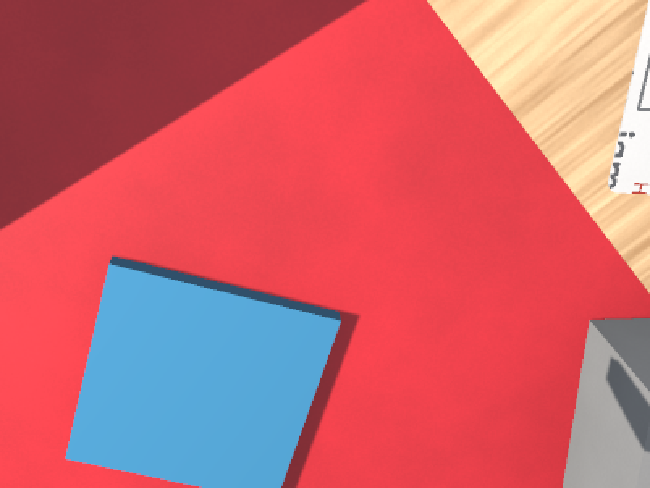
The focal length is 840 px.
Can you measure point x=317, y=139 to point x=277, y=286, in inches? About 1.8 inches apart.
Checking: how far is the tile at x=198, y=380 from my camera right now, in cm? About 24.9 centimeters.
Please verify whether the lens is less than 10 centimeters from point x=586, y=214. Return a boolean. false
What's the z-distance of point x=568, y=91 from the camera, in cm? Close to 23.3 centimeters.
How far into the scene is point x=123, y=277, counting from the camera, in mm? About 235 millimeters from the camera.
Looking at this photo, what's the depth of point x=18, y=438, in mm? Point x=18, y=438 sits about 258 millimeters away.
